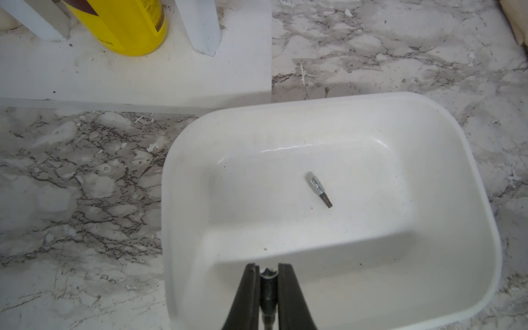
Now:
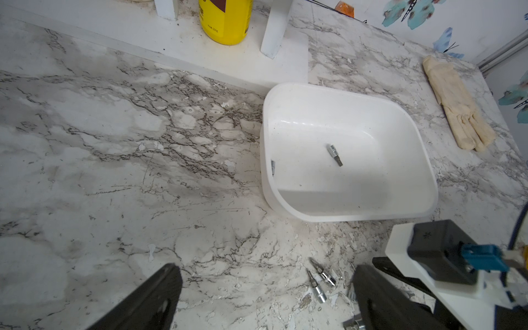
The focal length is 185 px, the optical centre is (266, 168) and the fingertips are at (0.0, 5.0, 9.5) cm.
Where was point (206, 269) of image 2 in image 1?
out of view
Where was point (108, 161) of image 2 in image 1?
[12, 265]
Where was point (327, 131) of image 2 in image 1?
[309, 150]
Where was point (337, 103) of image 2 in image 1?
[309, 116]
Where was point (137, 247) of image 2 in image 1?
out of view
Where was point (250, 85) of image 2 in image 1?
[182, 109]
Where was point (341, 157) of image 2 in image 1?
[331, 192]
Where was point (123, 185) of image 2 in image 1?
[32, 293]
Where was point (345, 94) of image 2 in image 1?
[317, 105]
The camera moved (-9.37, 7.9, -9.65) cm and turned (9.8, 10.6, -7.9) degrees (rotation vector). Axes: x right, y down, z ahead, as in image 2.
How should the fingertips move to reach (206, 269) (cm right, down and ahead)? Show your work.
In image 1: out of view, so can't triangulate
Depth ≈ 20.0 cm
Right of the camera ≈ -6.4 cm
Down from the camera ≈ 10.2 cm
From the fingertips = (right, down, depth) - fingertips = (-6.4, 10.2, 20.0) - (0.0, 5.0, 9.5) = (-6.4, 5.2, 10.5) cm
Between the fingers? no
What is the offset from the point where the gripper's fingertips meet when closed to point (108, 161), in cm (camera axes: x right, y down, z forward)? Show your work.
In image 1: (12, 265)
Lens distortion: small
With the camera's turn undone = (12, 265) rotated by (-9.8, -10.6, 7.9) degrees = (-196, 301)
Shift in x = -196 - 108 = -304 px
Pixels from centre = -196 - 266 = -462 px
Depth = (focal length · move right - pixels from centre · move ahead) / shift = (185 · (-9.37) - (-462) · (-9.65)) / (-304) = (-1733.45 - 4458.3) / (-304) = -6191.75 / (-304) = 20.4 cm
Right of the camera = (x - centre x) · depth / focal length = (108 - 266) · 20.4 / 185 = -17.4 cm
Down from the camera = (y - centre y) · depth / focal length = (161 - 168) · 20.4 / 185 = -0.8 cm
From the fingertips = (right, down, depth) - fingertips = (-17.4, -0.8, 20.4) - (0.0, 5.0, 9.5) = (-17.4, -5.8, 10.9) cm
Between the fingers? no
